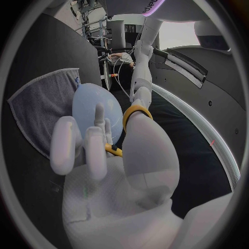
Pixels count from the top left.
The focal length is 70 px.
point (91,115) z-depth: 0.152 m
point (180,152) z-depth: 0.719 m
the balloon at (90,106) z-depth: 0.152 m
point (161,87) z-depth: 2.013 m
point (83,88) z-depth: 0.162 m
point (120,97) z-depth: 2.132 m
